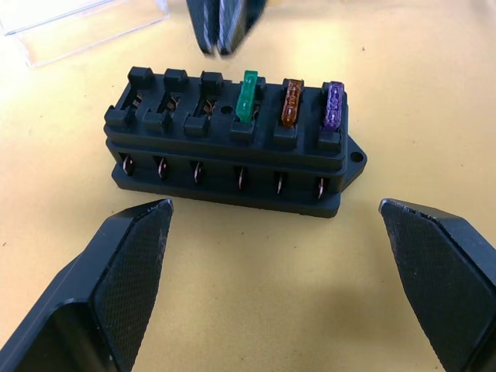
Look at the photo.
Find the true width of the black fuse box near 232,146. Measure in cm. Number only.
4.6
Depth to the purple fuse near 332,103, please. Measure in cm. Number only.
10.4
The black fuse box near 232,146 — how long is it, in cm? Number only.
10.0
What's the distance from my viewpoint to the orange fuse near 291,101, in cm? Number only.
10.7
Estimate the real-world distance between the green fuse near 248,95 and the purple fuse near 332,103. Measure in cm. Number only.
2.9
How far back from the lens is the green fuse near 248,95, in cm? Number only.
10.8
